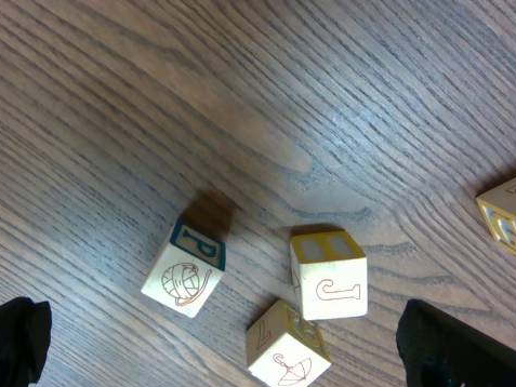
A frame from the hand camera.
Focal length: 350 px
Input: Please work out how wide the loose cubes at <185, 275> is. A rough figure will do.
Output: 3 cm
